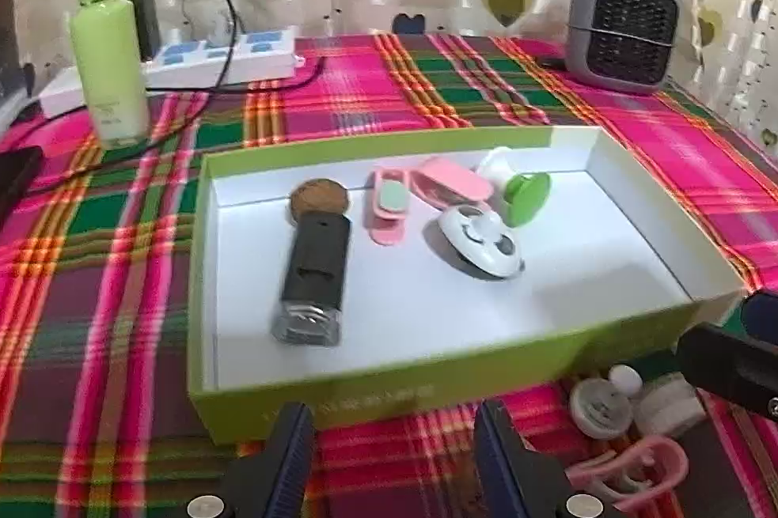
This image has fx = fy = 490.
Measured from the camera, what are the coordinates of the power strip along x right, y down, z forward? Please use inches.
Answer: -4.4, -8.0, 14.9
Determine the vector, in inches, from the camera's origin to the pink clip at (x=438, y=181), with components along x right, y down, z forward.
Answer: 1.0, -2.2, 9.8
